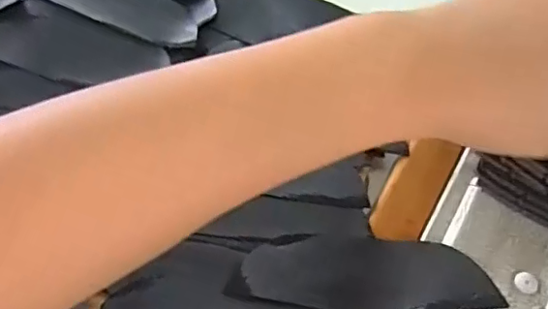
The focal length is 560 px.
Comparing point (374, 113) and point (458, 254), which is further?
point (458, 254)

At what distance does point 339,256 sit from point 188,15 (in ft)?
0.687

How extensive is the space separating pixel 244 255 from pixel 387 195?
0.095 metres

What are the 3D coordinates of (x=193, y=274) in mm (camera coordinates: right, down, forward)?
(-44, 67, 305)

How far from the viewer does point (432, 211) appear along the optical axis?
1.098 feet

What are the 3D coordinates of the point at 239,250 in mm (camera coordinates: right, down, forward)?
(-19, 55, 313)

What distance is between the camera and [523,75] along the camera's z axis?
0.661 ft

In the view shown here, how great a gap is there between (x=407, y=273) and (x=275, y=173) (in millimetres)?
141

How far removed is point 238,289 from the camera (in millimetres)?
300

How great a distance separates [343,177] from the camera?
35.1 centimetres

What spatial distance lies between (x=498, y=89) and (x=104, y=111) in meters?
0.136

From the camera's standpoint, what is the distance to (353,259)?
316mm

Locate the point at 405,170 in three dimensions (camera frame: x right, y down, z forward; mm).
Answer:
(80, 11, 347)

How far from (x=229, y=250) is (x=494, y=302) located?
0.142 m

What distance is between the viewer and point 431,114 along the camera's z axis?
20.5cm

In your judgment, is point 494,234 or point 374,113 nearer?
point 374,113

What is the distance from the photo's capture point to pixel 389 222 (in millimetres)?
329

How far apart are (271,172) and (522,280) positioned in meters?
0.177

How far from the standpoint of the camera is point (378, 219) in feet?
1.084

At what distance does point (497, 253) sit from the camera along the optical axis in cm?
30.8

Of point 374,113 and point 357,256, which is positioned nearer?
point 374,113
